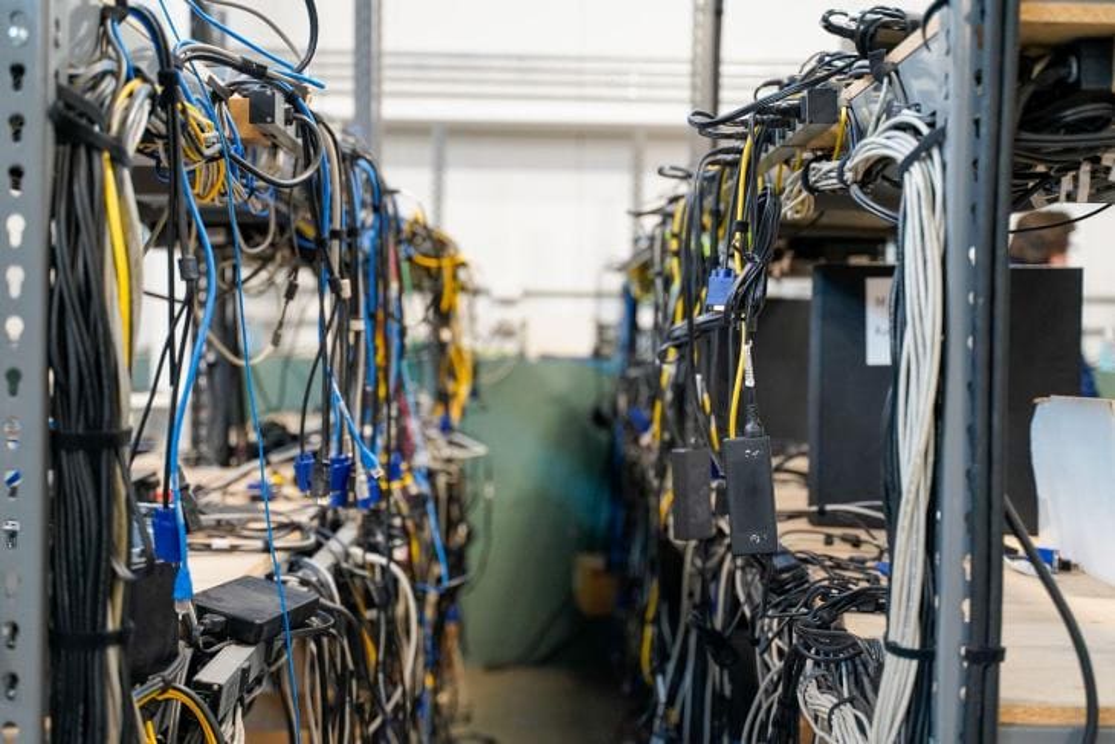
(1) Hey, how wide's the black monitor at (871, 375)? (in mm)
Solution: 408 millimetres
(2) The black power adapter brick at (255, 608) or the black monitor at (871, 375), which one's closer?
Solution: the black power adapter brick
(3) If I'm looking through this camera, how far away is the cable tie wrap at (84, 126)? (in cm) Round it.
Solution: 91 centimetres
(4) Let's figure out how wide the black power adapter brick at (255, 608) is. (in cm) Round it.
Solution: 8 centimetres
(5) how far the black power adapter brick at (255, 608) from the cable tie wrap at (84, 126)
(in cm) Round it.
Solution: 56 centimetres
